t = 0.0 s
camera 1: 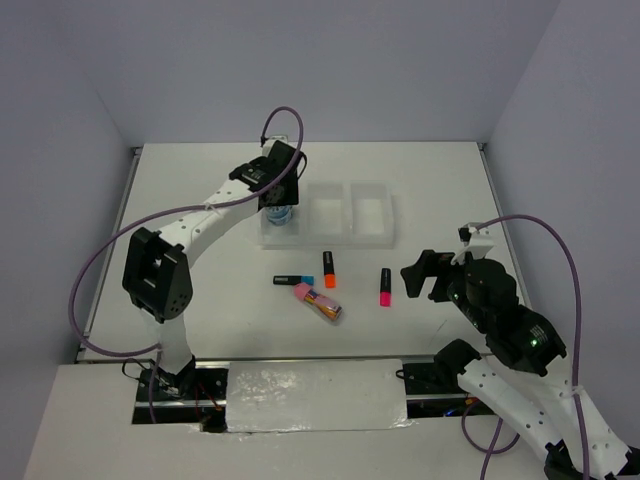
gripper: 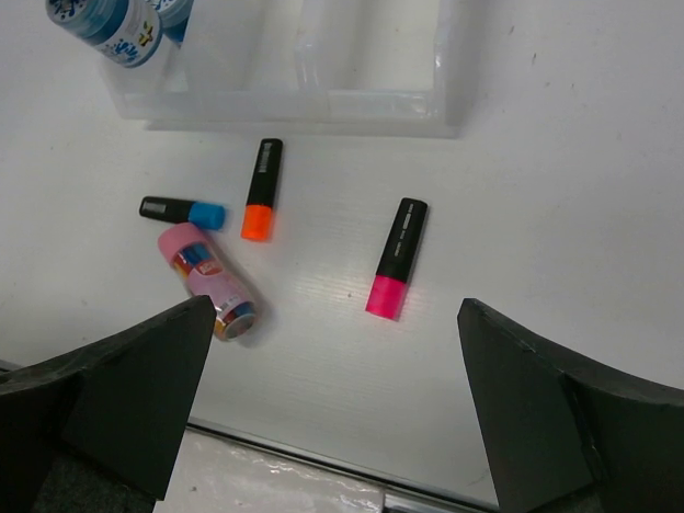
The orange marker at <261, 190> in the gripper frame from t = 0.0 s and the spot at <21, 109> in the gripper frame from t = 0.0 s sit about 42.2 cm from each other.
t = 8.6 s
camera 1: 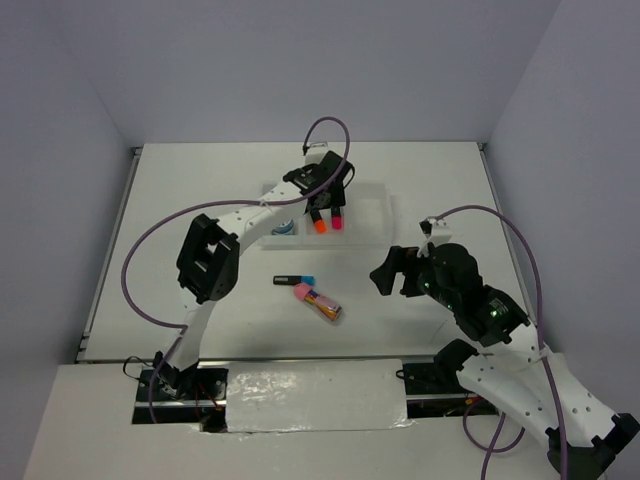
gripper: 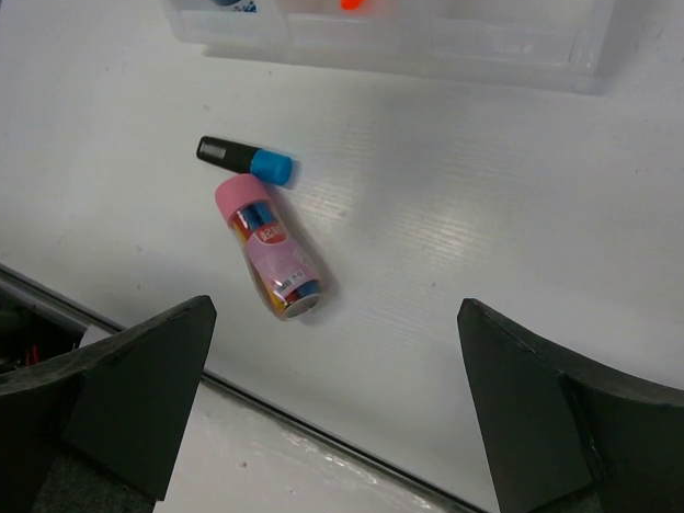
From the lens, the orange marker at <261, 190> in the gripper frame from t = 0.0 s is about 41.8 cm away.
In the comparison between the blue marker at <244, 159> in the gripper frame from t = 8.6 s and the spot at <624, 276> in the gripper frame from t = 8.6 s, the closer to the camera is the spot at <624, 276> in the gripper frame from t = 8.6 s.
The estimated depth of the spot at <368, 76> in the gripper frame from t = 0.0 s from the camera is 42.0 cm.
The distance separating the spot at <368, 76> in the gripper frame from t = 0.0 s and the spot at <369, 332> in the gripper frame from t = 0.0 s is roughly 24.8 cm.
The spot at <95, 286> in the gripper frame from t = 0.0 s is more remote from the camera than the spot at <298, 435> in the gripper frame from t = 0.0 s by 10.8 cm.
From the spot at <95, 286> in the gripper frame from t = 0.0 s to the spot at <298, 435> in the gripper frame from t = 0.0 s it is 28.6 cm.
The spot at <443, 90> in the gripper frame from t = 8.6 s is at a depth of 32.3 cm.
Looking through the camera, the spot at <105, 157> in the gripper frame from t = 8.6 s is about 48.2 cm away.
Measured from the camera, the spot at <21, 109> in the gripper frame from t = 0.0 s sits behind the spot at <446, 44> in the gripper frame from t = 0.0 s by 26.3 cm.
